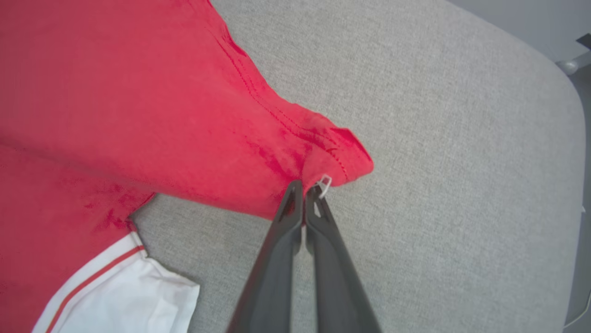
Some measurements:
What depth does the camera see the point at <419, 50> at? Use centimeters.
It's roughly 22 cm from the lens.

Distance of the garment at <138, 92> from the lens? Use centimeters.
About 16 cm.

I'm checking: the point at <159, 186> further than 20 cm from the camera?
no

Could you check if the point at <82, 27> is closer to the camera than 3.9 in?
no

